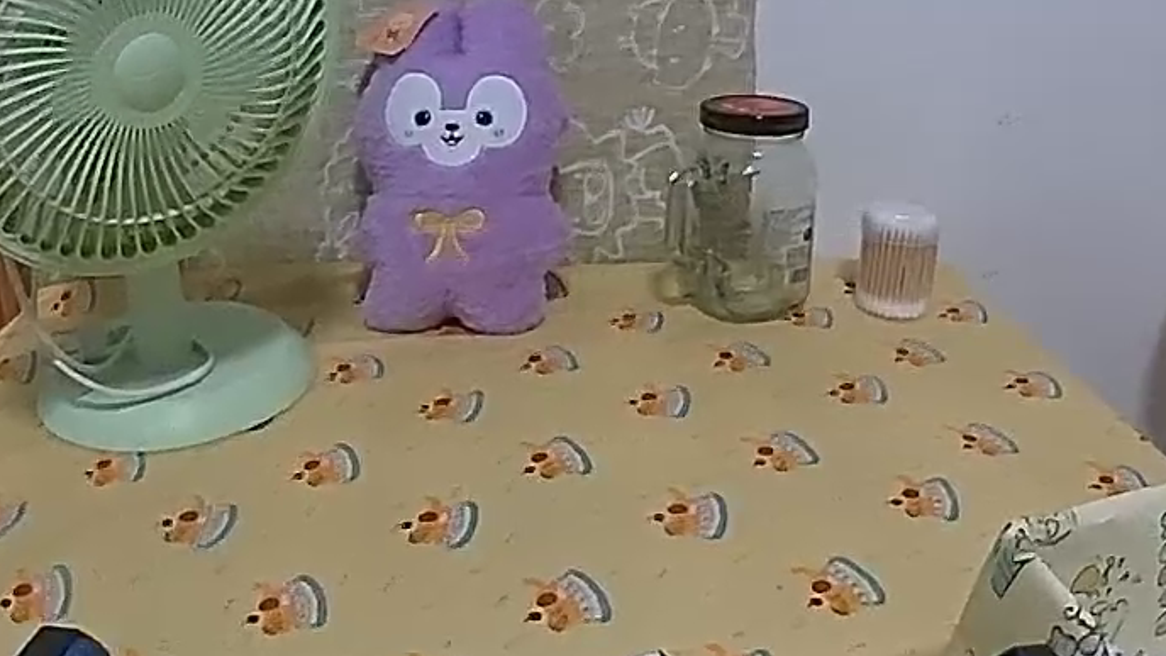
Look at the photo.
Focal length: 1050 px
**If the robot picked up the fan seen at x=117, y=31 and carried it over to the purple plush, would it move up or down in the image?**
Down

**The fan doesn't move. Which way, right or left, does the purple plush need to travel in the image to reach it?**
Left

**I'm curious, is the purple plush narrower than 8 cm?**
No

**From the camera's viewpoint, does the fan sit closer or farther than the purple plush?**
Closer

